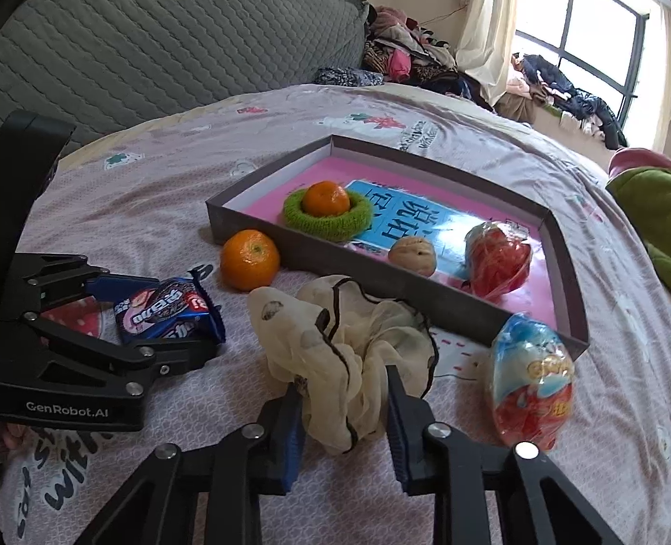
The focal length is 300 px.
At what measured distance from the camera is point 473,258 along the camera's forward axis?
0.620 ft

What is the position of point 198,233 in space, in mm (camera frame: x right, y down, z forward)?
(-115, -34, 228)

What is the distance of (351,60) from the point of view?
51.08 inches

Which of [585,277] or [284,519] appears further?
[585,277]

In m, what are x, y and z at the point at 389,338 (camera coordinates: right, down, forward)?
(0.024, 0.029, 0.124)

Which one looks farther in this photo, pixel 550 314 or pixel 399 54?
pixel 399 54

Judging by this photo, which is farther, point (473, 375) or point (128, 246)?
point (128, 246)

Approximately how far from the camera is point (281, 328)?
0.354 feet

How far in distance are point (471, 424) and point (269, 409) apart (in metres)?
0.099

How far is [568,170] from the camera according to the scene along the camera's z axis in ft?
1.786

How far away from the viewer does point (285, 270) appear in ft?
0.654

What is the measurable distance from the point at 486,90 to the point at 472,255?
2236mm

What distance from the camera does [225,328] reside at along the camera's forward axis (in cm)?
15.9

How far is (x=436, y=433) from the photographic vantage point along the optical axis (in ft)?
0.228

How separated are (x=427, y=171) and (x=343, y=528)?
353 millimetres

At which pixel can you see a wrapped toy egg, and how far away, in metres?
[532,381], 0.100 metres

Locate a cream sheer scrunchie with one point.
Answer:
(350,348)

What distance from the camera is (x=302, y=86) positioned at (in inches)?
32.16

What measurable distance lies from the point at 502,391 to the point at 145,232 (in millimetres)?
286
